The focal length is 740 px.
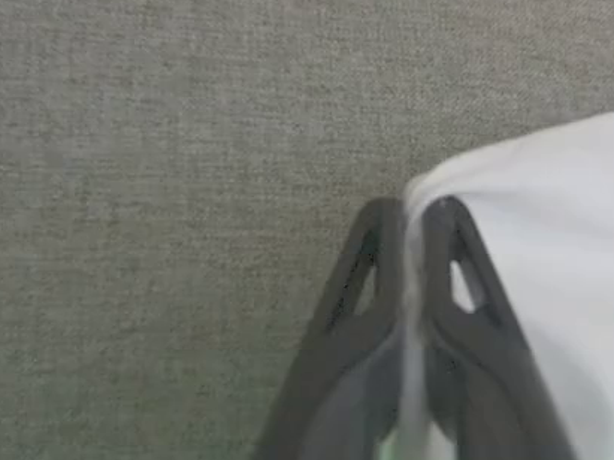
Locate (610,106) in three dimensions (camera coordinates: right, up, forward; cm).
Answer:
(6.9, 2.8, 15.7)

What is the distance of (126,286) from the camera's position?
13.1cm

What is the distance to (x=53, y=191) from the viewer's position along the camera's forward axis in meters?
0.131

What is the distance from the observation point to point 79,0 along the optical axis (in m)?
0.139

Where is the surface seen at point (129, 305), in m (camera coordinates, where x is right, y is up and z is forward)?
(-0.030, -0.012, 0.130)

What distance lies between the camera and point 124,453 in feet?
0.416

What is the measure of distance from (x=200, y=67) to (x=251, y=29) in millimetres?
13

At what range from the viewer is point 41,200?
13.1cm

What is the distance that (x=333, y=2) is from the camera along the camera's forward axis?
148mm

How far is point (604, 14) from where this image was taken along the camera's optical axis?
162 mm

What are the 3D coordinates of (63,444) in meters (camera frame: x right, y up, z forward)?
(-0.039, -0.034, 0.125)

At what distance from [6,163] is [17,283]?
0.021 meters

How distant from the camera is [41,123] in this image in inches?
5.26

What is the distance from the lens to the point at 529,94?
0.154 m
